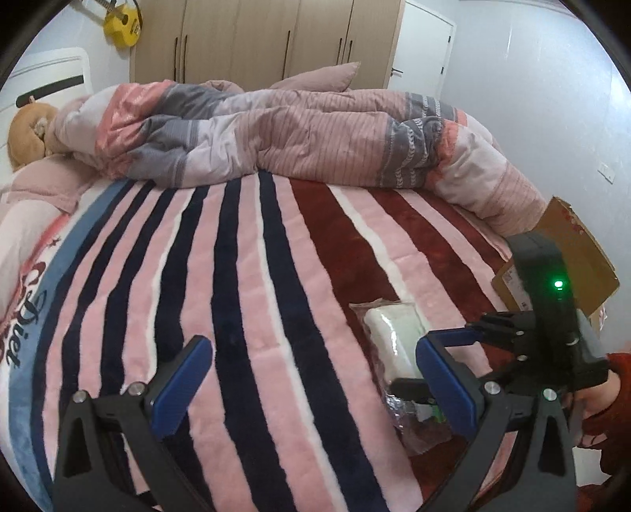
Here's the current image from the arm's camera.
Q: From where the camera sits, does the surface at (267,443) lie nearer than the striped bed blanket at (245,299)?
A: Yes.
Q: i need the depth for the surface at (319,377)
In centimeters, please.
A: 21 centimeters.
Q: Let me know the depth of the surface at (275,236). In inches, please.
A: 13 inches.
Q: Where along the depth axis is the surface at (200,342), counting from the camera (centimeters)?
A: 10 centimeters.
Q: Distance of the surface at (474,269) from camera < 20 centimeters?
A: No.
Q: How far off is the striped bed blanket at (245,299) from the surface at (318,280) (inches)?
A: 3 inches.
